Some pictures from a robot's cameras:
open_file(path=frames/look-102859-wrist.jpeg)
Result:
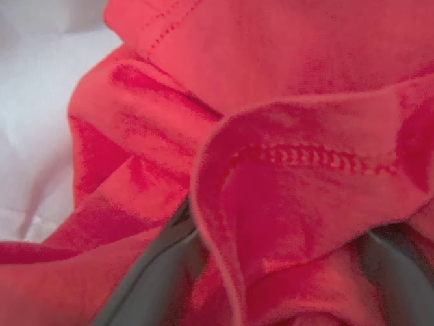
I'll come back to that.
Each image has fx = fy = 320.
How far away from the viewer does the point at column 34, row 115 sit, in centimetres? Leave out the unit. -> 11.7
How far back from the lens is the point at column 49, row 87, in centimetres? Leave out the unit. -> 11.8
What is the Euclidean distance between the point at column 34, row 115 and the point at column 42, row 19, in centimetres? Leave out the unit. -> 3.1
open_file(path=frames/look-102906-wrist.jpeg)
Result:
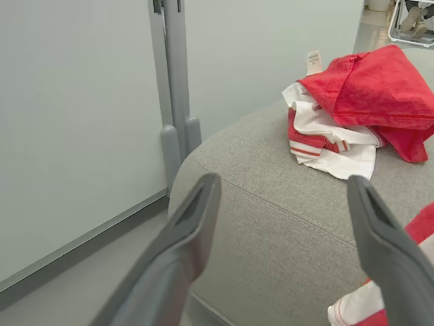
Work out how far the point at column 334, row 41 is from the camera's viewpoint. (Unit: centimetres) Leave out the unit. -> 117.7
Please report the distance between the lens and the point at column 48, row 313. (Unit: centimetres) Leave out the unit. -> 61.5
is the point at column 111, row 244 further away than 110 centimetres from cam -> Nope
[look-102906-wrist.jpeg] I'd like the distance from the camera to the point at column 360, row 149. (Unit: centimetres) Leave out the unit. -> 37.5
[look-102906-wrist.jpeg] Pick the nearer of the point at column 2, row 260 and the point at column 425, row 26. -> point at column 2, row 260
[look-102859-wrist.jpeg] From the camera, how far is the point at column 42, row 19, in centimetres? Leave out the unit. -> 10.9
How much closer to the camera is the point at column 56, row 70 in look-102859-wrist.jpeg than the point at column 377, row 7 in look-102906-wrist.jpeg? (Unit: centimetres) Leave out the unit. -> 395.4
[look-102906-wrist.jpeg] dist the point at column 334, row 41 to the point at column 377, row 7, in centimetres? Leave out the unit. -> 377.5
